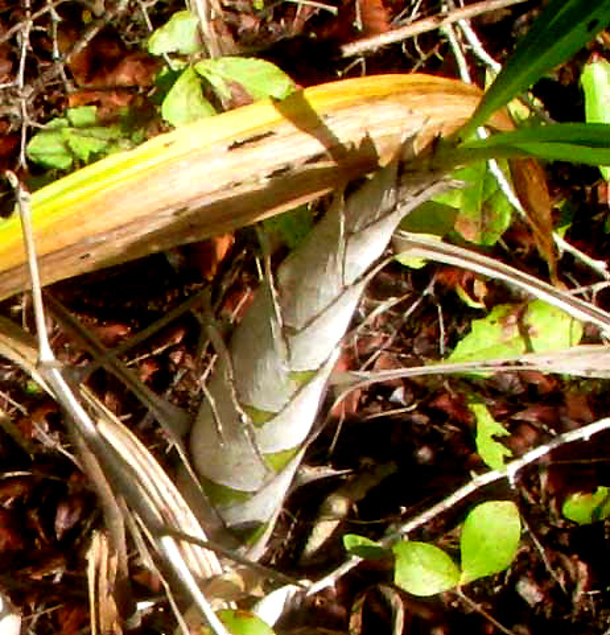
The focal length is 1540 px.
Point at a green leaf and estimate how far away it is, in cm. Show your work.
Position in the image: (518, 333)
Endpoints: (449, 355), (580, 322)
Size in pixels = √((580 - 449)² + (355 - 322)²) = 135 px
Real size ≈ 4.6 cm
Depth = focal length × real size / size in pixels = 1540 × 4.6 / 135 = 52.5 cm
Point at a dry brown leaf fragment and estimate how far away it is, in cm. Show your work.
Position in the image: (536, 206)
Endpoints: (523, 159), (553, 279)
Size in pixels = √((553 - 523)² + (279 - 159)²) = 124 px
Real size ≈ 3.6 cm
Depth = focal length × real size / size in pixels = 1540 × 3.6 / 124 = 44.7 cm
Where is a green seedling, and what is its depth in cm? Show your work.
Position in the image: (207, 73)
Endpoints: (148, 50), (287, 95)
Size in pixels = √((287 - 148)² + (95 - 50)²) = 146 px
Real size ≈ 4.4 cm
Depth = focal length × real size / size in pixels = 1540 × 4.4 / 146 = 46.4 cm
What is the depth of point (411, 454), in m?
0.549
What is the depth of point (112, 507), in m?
0.428
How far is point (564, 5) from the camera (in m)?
0.371
